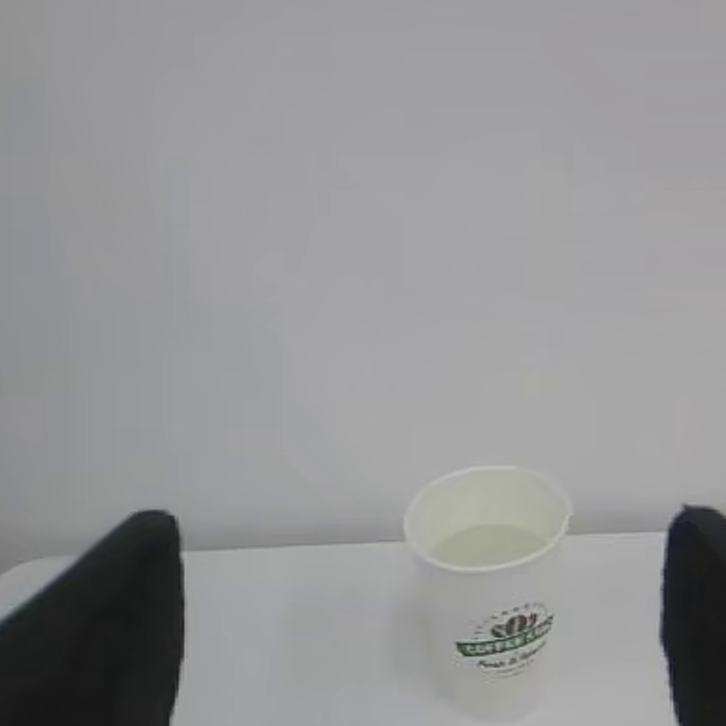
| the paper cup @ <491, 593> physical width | 3 in. |
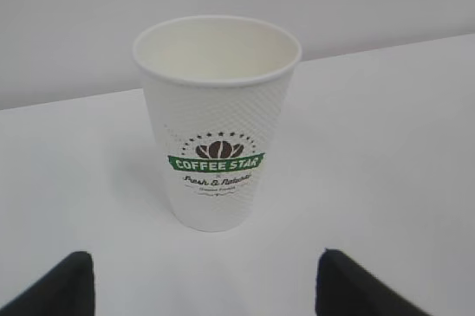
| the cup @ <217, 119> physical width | 3 in. |
